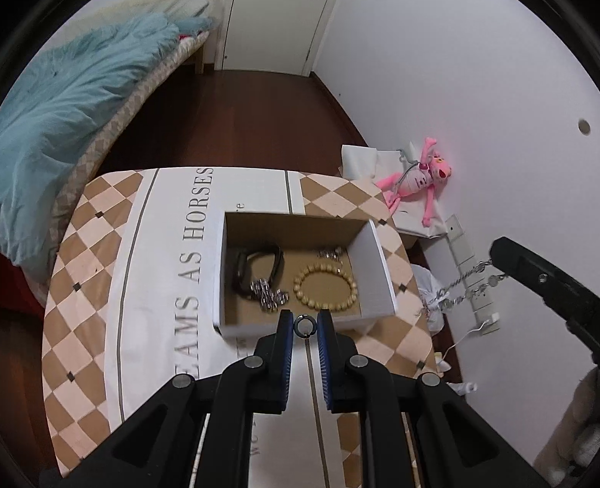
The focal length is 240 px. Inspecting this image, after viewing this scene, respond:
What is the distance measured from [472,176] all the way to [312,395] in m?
0.82

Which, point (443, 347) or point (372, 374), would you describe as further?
point (443, 347)

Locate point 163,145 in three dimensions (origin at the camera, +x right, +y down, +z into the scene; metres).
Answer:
(-0.709, -0.519, 0.992)

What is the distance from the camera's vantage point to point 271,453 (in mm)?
175

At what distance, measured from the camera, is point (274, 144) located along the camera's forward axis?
46.34 inches

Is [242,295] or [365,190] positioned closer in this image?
[242,295]

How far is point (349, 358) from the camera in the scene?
0.257ft

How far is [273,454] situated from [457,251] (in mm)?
843

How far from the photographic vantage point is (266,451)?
176 millimetres

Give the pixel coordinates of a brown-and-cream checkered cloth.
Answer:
[91,286]

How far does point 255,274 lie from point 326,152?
3.711 ft

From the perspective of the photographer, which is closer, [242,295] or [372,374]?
[372,374]

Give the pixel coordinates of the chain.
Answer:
(462, 288)

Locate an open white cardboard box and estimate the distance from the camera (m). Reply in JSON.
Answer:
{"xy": [378, 259], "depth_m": 0.261}

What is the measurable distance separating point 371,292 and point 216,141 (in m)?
1.14

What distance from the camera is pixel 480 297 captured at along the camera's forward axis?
0.61m

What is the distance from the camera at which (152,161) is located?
92.3cm

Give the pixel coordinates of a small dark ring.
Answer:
(304,326)

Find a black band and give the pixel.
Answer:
(260,267)

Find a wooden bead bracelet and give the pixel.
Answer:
(325,282)

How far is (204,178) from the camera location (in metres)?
0.35

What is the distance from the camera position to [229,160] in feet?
3.39

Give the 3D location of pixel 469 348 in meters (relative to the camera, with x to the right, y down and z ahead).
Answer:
(0.623, 0.374, 0.628)
